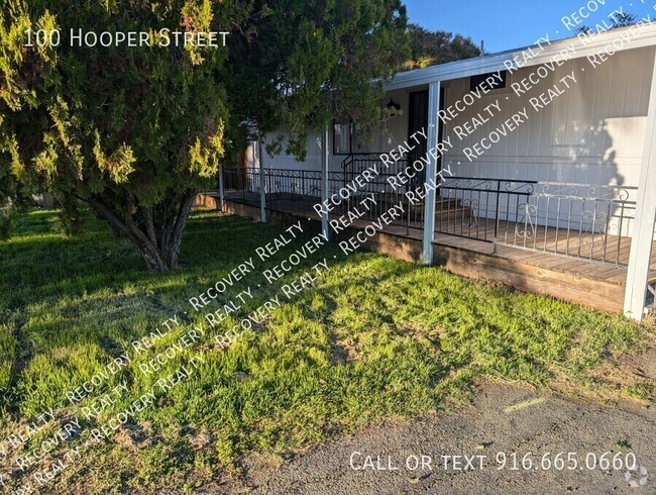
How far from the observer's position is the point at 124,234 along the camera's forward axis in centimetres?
598

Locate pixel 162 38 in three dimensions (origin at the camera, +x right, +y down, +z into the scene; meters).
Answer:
(-1.46, -1.84, 4.20)

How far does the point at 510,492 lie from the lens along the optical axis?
2338mm

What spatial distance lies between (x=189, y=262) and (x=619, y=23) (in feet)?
42.5

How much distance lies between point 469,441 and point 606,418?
0.94 metres

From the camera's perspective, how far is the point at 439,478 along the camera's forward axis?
8.01 ft

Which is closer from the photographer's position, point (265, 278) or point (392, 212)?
point (265, 278)

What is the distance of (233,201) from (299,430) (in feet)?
32.3

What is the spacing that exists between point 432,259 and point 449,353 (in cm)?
267

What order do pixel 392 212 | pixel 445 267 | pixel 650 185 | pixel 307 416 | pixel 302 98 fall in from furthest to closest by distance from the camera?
pixel 392 212 → pixel 445 267 → pixel 302 98 → pixel 650 185 → pixel 307 416

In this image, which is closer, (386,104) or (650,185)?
(650,185)

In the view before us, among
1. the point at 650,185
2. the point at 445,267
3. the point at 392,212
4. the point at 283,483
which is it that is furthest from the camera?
the point at 392,212

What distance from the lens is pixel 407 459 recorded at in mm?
2580

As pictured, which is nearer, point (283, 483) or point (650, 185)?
point (283, 483)

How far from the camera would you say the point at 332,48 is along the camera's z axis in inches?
209

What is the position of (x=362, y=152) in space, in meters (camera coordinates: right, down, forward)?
(0.74, -2.02, 10.09)

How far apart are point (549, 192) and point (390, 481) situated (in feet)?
18.9

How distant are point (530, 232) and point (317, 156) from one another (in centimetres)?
601

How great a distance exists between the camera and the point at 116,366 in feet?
11.7

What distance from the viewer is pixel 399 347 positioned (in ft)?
12.8

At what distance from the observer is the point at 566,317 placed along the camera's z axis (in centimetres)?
444

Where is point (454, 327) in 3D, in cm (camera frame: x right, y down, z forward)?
(115, 73, 431)

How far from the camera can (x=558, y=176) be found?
6.88 m
